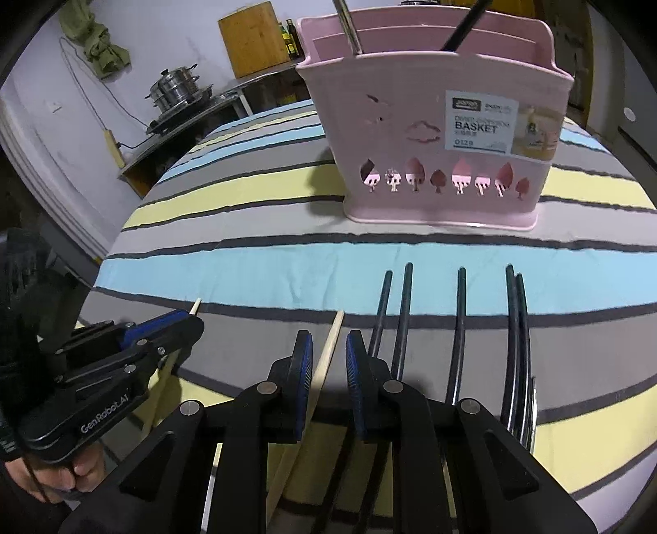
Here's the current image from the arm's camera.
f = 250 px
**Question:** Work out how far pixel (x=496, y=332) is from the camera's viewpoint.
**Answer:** 4.1 in.

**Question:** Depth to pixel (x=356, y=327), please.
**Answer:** 5.0 in.

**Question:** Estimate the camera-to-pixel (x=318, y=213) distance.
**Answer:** 7.3 in.

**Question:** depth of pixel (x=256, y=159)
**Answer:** 10.5 in.

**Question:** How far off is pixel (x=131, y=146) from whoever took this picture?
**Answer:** 39.3 in.

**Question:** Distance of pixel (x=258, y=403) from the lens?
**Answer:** 2.7 in.

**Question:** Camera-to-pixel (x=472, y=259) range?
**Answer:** 5.1 in.

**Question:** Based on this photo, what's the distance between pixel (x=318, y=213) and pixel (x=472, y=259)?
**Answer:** 4.4 in.

